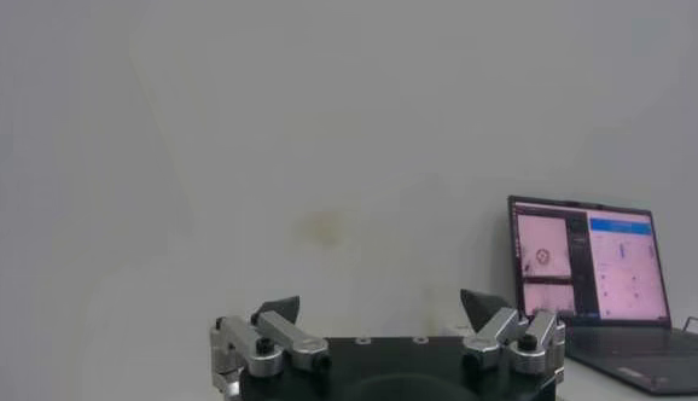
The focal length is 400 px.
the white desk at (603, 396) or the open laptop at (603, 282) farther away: the open laptop
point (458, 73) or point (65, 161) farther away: point (458, 73)
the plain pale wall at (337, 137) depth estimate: 75.2cm
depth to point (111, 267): 65.7cm
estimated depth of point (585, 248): 78.2cm
